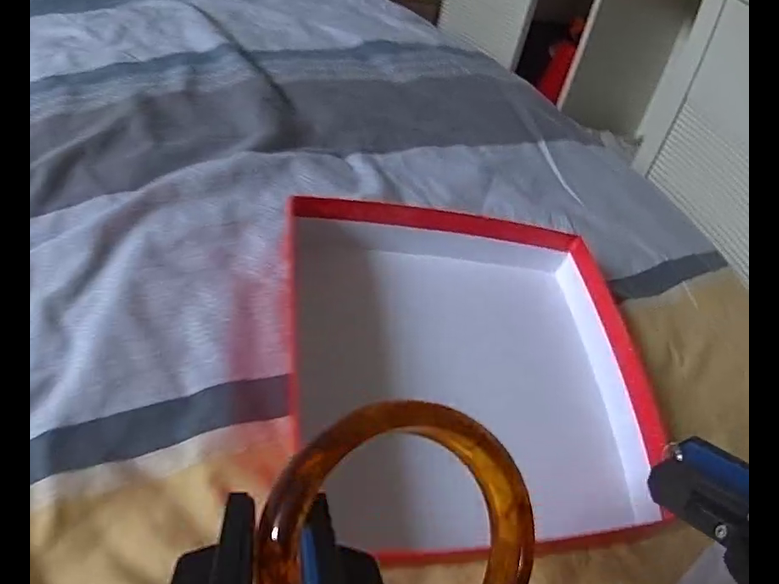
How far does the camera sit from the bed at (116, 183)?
Approximately 331 millimeters.

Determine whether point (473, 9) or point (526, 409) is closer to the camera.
Point (526, 409).

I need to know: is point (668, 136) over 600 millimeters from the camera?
Yep.

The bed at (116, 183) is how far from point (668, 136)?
Approximately 1204 millimeters.

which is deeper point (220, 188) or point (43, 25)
Point (43, 25).

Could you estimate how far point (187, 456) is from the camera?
Approximately 213 millimeters.

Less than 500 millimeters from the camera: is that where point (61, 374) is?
Yep.

